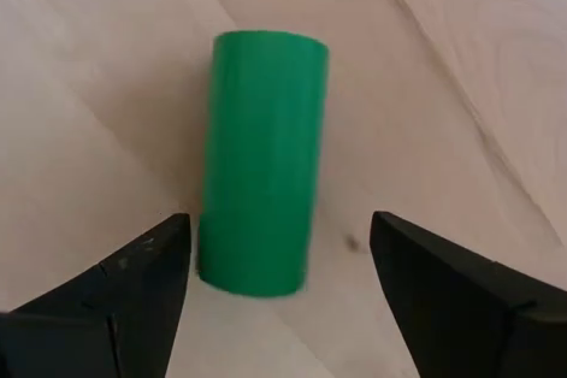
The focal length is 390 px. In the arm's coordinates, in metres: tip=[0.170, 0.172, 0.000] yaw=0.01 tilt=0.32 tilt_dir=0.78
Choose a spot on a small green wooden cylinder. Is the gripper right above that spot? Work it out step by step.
Small green wooden cylinder: pixel (263, 161)
Spot straight below the gripper: (277, 233)
Offset right in the picture ~ -0.009 m
Offset up in the picture ~ 0.023 m
Picture right, in the arm's axes = (cos(yaw), sin(yaw)) = (cos(0.01), sin(0.01)) = (1.000, 0.010)
Picture up, in the arm's axes = (-sin(yaw), cos(yaw)) = (-0.010, 1.000)
Move = offset right * picture right + offset up * picture up = -0.009 * (1.000, 0.010) + 0.023 * (-0.010, 1.000) = (-0.009, 0.023) m
Target = tip + move = (0.170, 0.172) + (-0.009, 0.023) = (0.161, 0.195) m
Length of the move = sqrt((-0.009)**2 + 0.023**2) = 0.025 m
Lined up (within 0.02 m)? 0.025 >= 0.02, so no
